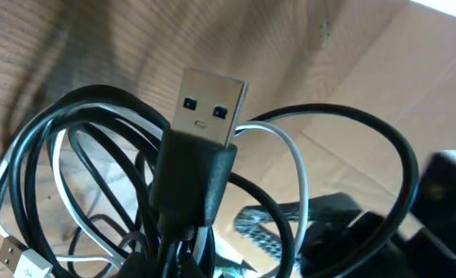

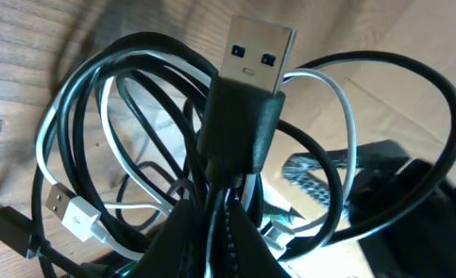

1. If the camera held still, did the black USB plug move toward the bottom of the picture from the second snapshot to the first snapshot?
yes
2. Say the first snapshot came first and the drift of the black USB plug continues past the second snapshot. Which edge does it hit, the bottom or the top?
the top
